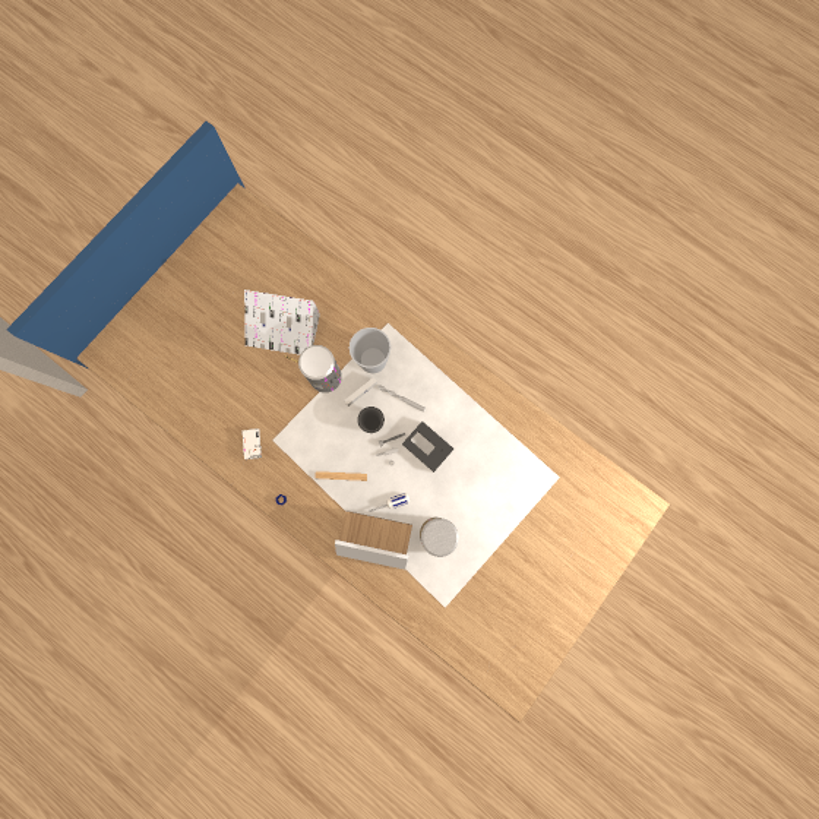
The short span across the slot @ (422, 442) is 1 inch.
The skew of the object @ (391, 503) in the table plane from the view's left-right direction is 19 degrees.
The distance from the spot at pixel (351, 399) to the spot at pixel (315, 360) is 5 inches.
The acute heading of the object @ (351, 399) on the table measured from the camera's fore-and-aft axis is 50 degrees.
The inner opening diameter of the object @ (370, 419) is 2 inches.
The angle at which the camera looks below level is 80 degrees.
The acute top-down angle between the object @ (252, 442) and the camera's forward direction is 8 degrees.
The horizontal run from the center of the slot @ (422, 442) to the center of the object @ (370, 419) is 4 inches.
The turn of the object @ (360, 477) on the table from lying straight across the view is 3 degrees.
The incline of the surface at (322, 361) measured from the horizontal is 1 degree.
